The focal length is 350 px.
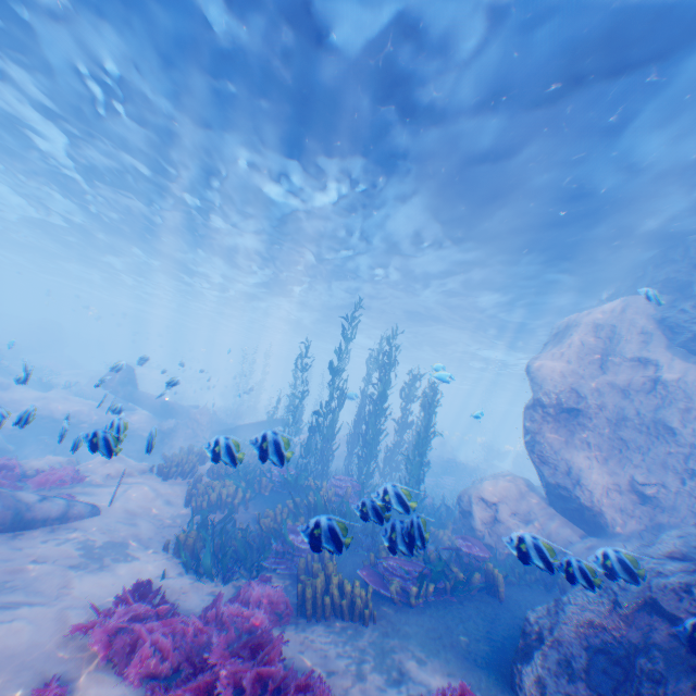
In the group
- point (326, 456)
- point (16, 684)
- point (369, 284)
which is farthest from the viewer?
point (369, 284)

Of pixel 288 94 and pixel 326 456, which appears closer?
pixel 288 94

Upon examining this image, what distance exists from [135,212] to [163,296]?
27.5 m

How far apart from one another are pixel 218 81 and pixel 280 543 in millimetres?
13271

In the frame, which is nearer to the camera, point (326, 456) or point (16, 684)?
point (16, 684)

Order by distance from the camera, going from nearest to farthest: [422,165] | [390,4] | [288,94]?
1. [390,4]
2. [288,94]
3. [422,165]

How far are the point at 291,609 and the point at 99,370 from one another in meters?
35.5

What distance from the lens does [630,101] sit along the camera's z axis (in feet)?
27.2

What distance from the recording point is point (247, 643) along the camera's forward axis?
474 cm

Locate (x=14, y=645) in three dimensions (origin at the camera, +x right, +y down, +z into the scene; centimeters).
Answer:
(-455, 406, 475)

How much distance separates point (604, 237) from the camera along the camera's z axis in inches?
523

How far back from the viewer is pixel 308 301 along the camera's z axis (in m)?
32.0

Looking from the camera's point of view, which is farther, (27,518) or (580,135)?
(580,135)

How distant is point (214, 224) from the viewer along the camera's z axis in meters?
20.7

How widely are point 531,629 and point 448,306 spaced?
20.6 metres

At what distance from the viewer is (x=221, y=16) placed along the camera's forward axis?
28.6ft

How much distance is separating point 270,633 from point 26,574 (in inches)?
189

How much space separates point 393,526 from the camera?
5.50 m

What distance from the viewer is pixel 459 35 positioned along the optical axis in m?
7.81

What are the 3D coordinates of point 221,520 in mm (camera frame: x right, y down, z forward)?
(-3365, 4578, 9242)

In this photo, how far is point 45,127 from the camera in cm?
1527

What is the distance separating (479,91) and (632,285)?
11.0 m

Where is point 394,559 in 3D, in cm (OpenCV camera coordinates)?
(98, 450, 741)
